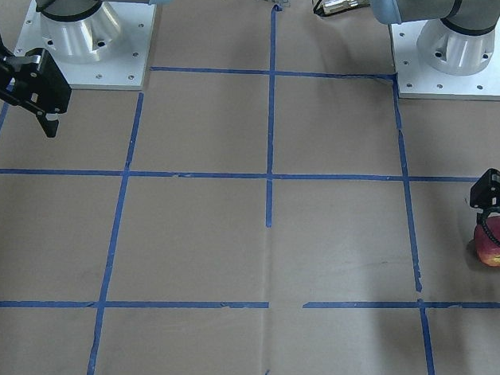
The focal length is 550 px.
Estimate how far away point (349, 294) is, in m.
0.86
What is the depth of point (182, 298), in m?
0.85
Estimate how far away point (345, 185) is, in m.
0.97
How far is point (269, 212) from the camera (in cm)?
93.6
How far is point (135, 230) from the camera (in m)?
0.91
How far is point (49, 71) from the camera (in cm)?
50.0
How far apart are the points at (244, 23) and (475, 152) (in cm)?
54.3
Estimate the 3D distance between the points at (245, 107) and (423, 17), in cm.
35.6
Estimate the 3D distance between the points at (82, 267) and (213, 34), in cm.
55.4
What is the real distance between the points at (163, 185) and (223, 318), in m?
0.27
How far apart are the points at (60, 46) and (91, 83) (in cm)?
8.6
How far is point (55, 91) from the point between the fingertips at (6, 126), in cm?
10.0
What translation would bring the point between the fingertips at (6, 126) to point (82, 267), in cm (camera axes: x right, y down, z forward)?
-4.8, 16.9, 30.2
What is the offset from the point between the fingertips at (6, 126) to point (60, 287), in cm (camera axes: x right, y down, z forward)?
-7.4, 19.9, 28.5
